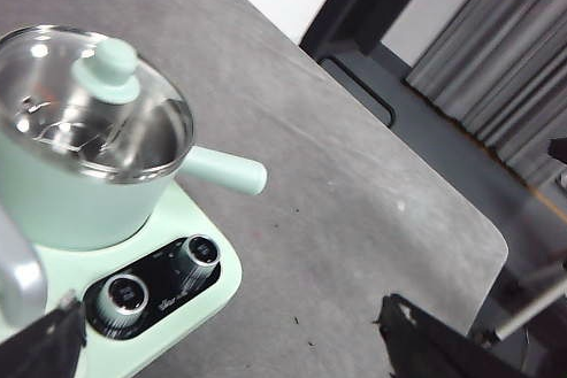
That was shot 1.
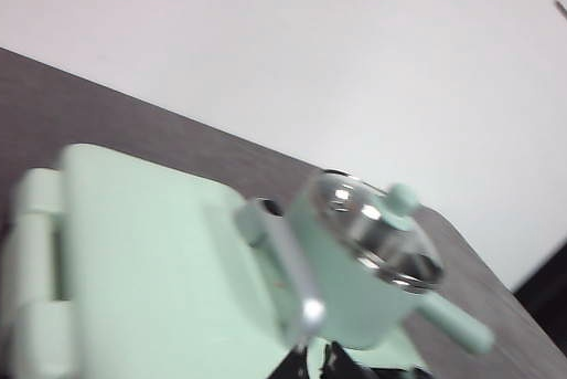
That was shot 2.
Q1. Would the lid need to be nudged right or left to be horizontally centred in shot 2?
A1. left

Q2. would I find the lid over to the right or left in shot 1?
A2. left

